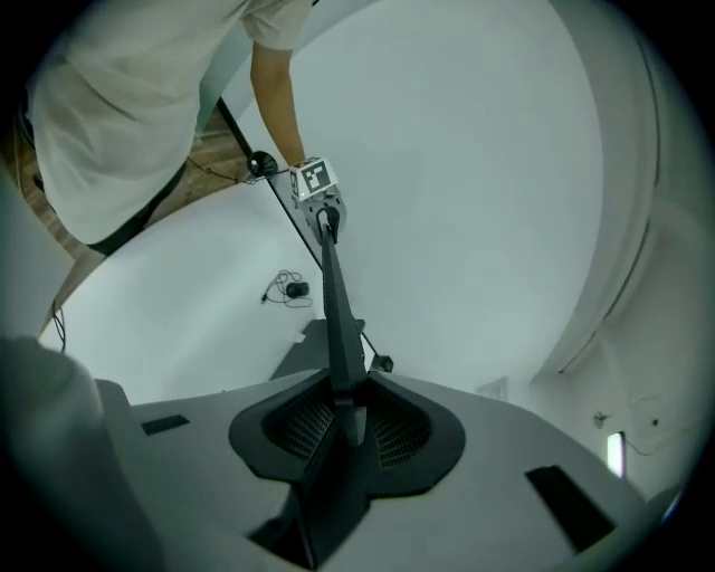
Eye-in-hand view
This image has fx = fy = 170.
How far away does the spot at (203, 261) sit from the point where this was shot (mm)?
385 mm.

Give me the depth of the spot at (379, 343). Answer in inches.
Maybe 88.0 in.

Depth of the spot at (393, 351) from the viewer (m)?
The camera is 2.256 m from the spot at (393, 351).

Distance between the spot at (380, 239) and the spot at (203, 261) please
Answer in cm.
Roughly 110.2 cm.

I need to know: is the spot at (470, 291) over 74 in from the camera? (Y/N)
N

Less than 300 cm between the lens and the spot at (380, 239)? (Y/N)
Y

